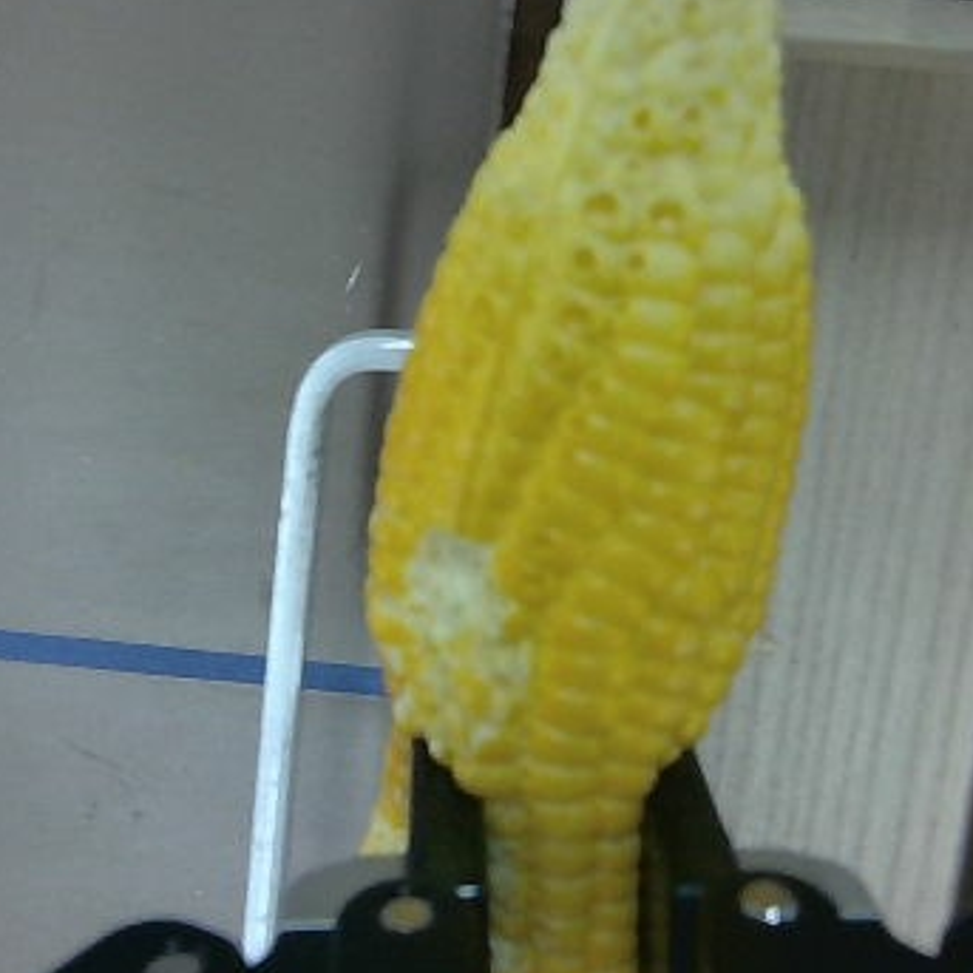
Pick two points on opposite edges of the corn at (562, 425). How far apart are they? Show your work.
Physical span ~ 4.1 cm
Endpoints: (402, 391), (793, 475)
Span in pixels = sqrt((793 - 402)**2 + (475 - 391)**2) = 400 px
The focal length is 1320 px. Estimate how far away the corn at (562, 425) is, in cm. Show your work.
Distance = focal length * physical span / span in pixels = 1320 * 4.1 / 400 = 13.5 cm
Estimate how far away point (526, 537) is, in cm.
12.8
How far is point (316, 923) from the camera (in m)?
0.11
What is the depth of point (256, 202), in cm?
41.8
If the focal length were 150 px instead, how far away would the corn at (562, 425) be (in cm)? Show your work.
Distance = focal length * physical span / span in pixels = 150 * 4.1 / 400 = 1.5 cm
